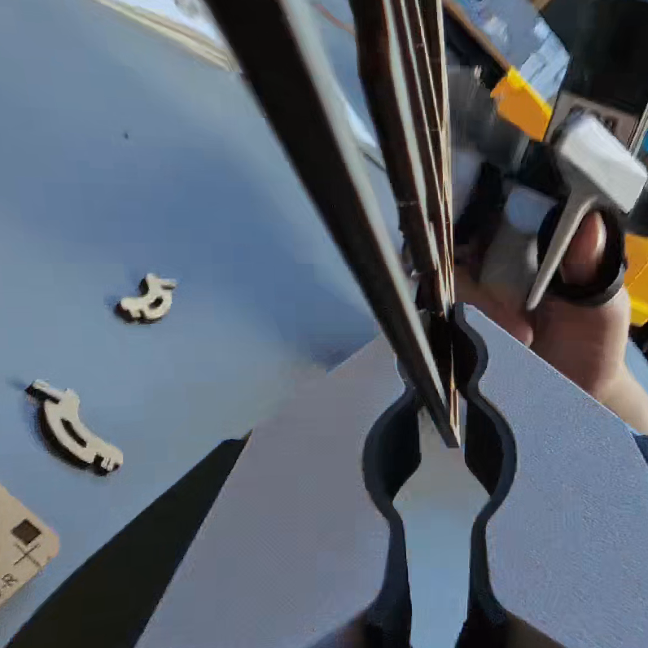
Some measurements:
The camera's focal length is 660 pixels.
the spot at [600, 53] z-depth: 11.4in.
depth reading for the spot at [10, 517]: 5.6in.
closest to lens, the spot at [118, 610] or the spot at [564, 337]: The spot at [118, 610].
the spot at [344, 431] z-depth: 3.8in.
lens-to-spot at [513, 462] distance: 3.4in.
distance from camera to the spot at [365, 125]: 21.1in.
Euclidean distance the spot at [344, 431] to the spot at [10, 517]: 3.2in.
